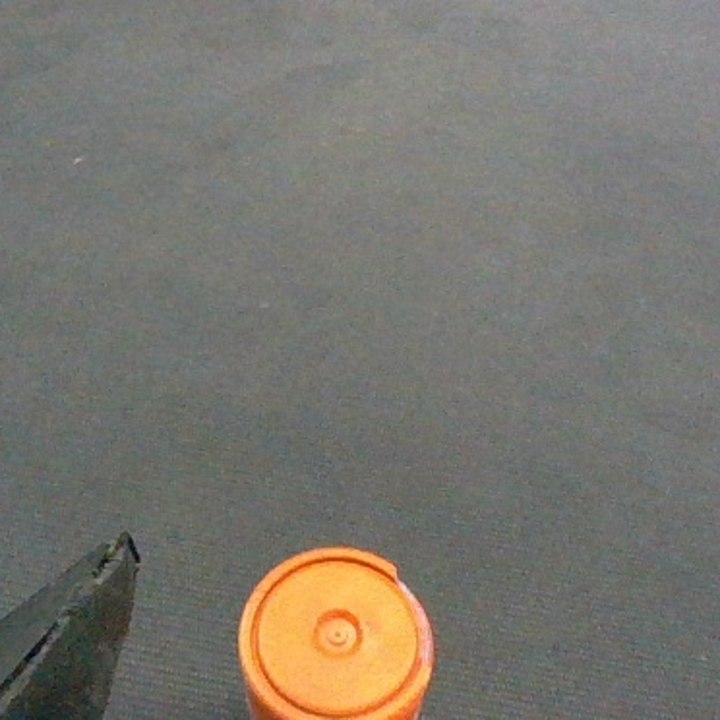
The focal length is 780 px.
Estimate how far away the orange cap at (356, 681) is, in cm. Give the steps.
Real size ≈ 4.2 cm
Edges: (248, 702), (431, 668)
Size in pixels = √((431 - 248)² + (702 - 668)²) = 186 px
Depth = focal length · real size / size in pixels = 780 · 4.2 / 186 = 17.6 cm
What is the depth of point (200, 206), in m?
0.451
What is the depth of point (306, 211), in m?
0.453
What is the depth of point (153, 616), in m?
0.263
